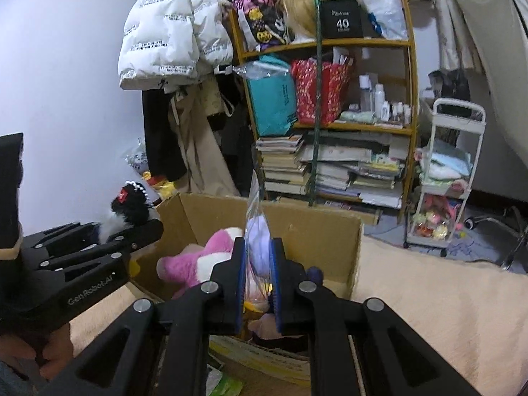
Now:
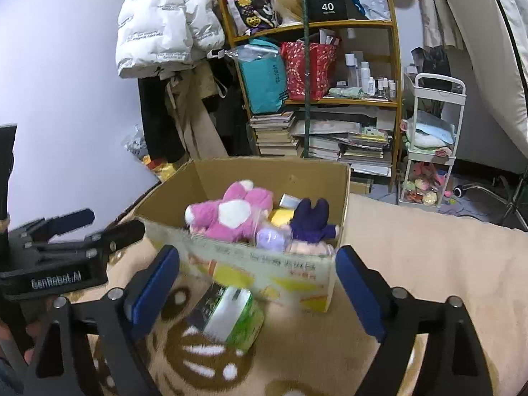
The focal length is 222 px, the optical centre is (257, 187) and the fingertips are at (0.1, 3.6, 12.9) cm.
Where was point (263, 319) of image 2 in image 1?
[241, 388]
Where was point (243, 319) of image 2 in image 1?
out of view
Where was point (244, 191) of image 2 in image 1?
[230, 242]
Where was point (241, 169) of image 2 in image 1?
[232, 209]
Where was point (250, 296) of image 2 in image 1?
[222, 377]
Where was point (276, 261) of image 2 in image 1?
[254, 352]
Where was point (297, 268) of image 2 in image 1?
[279, 361]
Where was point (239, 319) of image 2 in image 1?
out of view
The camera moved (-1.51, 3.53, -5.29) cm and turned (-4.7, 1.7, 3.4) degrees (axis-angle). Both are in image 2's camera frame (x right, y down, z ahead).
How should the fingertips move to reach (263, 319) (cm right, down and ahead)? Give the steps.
Match in image 1: (241, 388)
Lens distortion: too large to triangulate
Depth by eye: about 21.9 cm
Right of the camera: about 0.6 cm
Down from the camera: about 14.9 cm
Offset = (right, down, depth) - fingertips = (0.6, 14.9, 21.9) - (0.1, 3.6, 12.9) = (0.5, 11.3, 9.0) cm
Between the fingers? no
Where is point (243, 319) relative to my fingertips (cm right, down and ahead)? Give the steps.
Match in image 1: out of view, so can't triangulate
Depth by eye: about 17.0 cm
Right of the camera: about -1.2 cm
Down from the camera: about 11.6 cm
Offset = (right, down, depth) - fingertips = (-1.2, 11.6, 17.0) - (0.1, 3.6, 12.9) = (-1.3, 8.0, 4.1) cm
Between the fingers? no
